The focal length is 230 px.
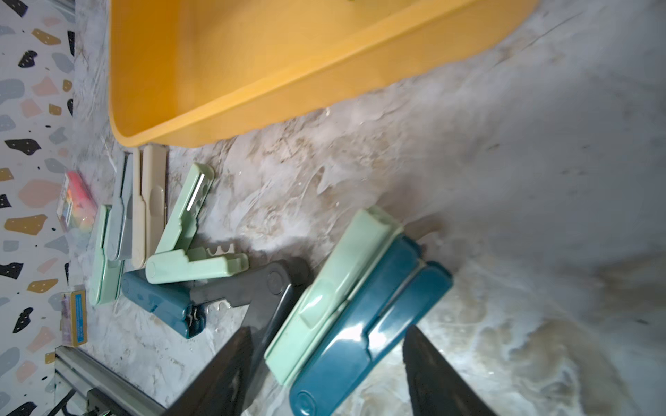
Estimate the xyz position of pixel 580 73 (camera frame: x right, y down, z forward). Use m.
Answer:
(0.129, -0.064, 0.119)

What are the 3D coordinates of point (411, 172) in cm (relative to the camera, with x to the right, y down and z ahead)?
(5.6, -2.1, 15.8)

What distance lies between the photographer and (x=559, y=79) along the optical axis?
12.3cm

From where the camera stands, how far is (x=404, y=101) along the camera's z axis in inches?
6.37

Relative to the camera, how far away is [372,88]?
0.532 feet

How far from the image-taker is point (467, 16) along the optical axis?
9.6 cm

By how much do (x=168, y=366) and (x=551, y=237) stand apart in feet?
1.32

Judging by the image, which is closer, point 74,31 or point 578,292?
point 578,292

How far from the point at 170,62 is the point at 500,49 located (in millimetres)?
314

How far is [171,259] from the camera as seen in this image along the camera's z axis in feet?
0.82

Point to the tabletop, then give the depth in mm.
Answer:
(504, 179), 133 mm

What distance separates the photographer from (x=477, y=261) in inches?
5.45

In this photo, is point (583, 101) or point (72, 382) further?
point (72, 382)

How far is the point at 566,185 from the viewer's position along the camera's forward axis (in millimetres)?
120

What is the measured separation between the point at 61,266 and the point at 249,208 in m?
0.60

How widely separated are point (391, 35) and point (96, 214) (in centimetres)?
55.7

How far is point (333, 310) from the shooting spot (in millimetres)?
148

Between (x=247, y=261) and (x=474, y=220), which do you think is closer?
(x=474, y=220)
